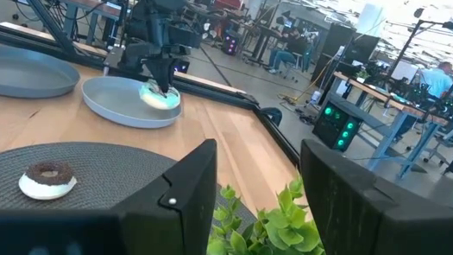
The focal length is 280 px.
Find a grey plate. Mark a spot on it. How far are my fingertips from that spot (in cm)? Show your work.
Where the fingertips would meet: at (254, 156), depth ≈ 10.9 cm
Grey plate: at (110, 92), depth ≈ 56.8 cm
Ahead = object depth - fingertip depth = 56.8 - 10.9 = 45.9 cm
Right of the fingertips ≈ -24.7 cm
Down from the fingertips ≈ -5.2 cm
Straight-line distance = √(ahead² + right² + down²) = √(45.9² + (-24.7)² + (-5.2)²) = 52.4 cm
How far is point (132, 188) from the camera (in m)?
0.338
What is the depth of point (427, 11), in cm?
388.1
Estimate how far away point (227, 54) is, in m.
4.692
